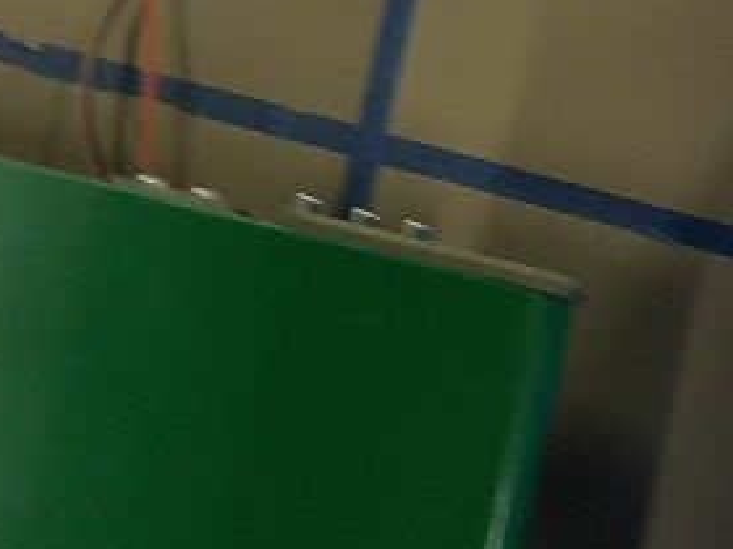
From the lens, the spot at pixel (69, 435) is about 0.319 m away.
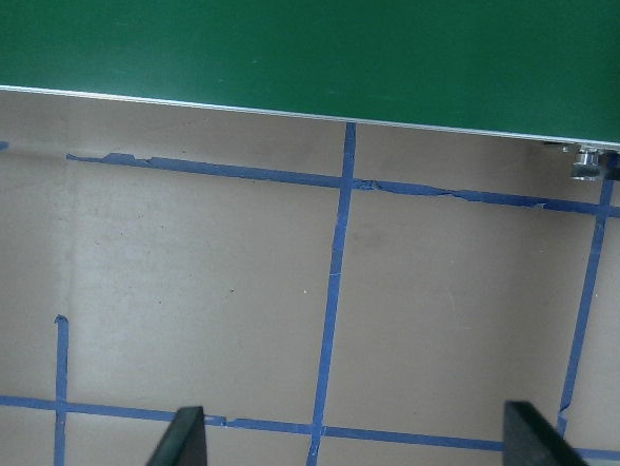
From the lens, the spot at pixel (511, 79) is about 0.360 m away.
